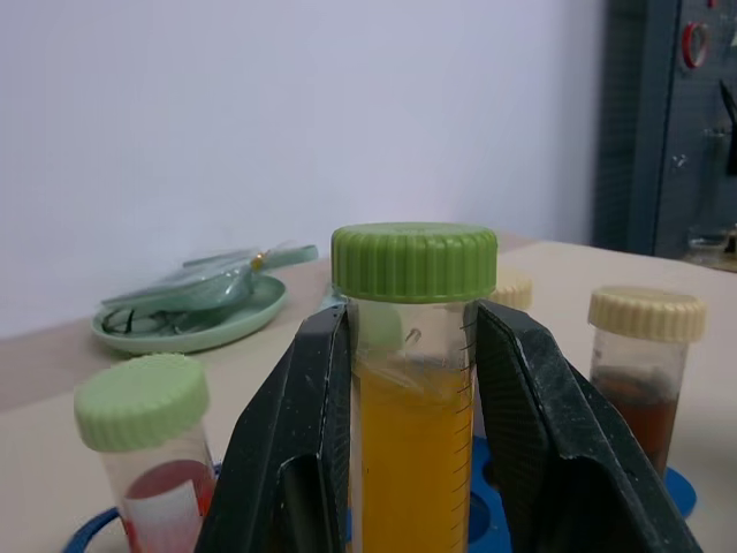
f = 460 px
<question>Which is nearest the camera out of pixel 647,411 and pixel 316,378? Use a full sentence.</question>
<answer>Between pixel 647,411 and pixel 316,378, the one that comes first in depth is pixel 316,378.</answer>
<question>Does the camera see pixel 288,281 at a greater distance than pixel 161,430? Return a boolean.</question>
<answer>true</answer>
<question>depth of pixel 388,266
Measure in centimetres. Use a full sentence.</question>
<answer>Pixel 388,266 lies at roughly 8.2 centimeters from the camera.</answer>
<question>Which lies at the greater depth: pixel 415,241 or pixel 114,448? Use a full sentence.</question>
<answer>Between pixel 415,241 and pixel 114,448, the greater distance from the camera belongs to pixel 114,448.</answer>
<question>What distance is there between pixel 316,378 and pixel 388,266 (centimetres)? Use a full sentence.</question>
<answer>From pixel 316,378 to pixel 388,266 it is 2.4 centimeters.</answer>
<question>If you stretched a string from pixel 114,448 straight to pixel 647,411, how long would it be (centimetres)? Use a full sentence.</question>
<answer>In the real scene, pixel 114,448 and pixel 647,411 are separated by 18.0 centimeters, point to point.</answer>
